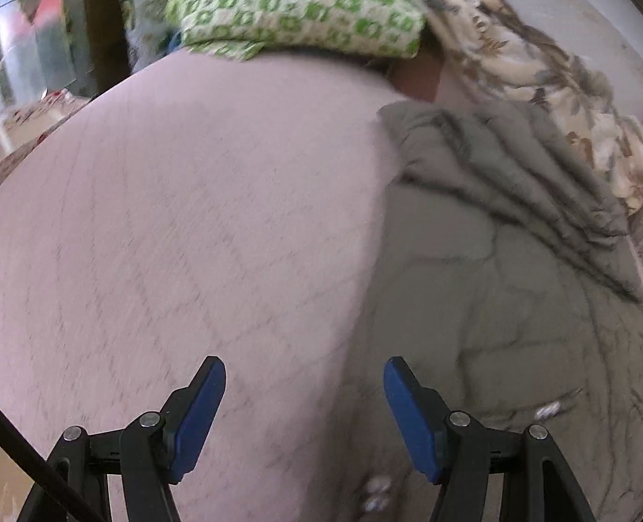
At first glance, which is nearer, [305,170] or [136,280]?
[136,280]

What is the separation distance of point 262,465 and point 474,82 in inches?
26.24

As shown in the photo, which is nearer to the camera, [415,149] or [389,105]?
[415,149]

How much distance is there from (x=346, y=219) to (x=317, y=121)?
17.8cm

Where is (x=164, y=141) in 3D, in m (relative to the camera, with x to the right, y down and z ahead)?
(-0.171, -0.137, 0.267)

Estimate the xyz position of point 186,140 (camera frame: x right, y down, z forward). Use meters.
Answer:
(-0.145, -0.137, 0.273)

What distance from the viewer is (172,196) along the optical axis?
0.217m

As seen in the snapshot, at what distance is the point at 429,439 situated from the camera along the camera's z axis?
6.5cm

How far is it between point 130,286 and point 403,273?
17.9 cm

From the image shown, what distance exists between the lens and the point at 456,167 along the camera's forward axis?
23.3 cm

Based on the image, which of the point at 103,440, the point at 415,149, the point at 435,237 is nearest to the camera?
the point at 103,440

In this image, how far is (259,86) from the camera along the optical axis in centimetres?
38.7

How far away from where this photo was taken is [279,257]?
0.198 meters

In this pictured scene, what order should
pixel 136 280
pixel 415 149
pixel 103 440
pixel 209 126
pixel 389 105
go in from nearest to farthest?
1. pixel 103 440
2. pixel 136 280
3. pixel 415 149
4. pixel 209 126
5. pixel 389 105

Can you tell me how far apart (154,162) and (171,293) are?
0.162 meters

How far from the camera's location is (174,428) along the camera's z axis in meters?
0.064

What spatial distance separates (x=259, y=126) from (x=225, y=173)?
0.100 meters

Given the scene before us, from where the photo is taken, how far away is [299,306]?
178 mm

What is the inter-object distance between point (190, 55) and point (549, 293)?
0.727 m

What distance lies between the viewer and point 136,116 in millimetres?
305

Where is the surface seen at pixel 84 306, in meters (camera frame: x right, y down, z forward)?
(-0.160, 0.027, 0.145)

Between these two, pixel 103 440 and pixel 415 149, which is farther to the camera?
pixel 415 149

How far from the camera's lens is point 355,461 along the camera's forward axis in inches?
4.10
